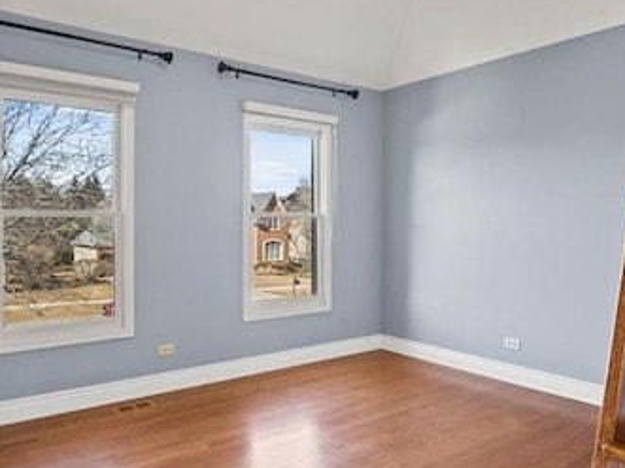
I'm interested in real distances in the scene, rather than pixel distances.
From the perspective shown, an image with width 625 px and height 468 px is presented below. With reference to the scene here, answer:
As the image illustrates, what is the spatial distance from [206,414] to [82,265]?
1.32 meters

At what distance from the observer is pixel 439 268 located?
4.90 metres

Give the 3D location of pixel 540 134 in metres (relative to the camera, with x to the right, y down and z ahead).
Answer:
(1.70, -0.75, 4.20)

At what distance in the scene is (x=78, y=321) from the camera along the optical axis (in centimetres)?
363

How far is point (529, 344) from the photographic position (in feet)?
14.0

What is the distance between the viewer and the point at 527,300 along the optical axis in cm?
428

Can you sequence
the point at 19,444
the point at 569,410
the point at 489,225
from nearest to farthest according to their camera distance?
the point at 19,444 < the point at 569,410 < the point at 489,225

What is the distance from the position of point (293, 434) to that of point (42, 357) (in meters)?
1.67

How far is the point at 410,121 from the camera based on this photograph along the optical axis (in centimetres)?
514

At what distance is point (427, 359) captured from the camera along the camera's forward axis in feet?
16.3

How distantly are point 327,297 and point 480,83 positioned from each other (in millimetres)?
2251

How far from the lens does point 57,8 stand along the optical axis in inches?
130

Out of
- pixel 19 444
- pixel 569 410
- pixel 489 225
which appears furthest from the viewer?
pixel 489 225

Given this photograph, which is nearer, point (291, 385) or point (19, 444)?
point (19, 444)

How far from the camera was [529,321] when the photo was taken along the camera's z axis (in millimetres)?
4266

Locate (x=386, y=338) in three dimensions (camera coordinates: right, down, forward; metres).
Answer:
(0.70, 1.02, 5.39)

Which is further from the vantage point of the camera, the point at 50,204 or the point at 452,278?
the point at 452,278

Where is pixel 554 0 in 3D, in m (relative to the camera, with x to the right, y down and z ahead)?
(1.68, -1.64, 3.91)

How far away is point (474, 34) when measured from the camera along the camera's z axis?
14.4 ft

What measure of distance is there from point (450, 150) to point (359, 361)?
6.65ft

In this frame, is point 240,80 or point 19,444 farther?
point 240,80

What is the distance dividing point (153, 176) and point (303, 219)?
61.5 inches

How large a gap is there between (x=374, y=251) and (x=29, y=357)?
322cm
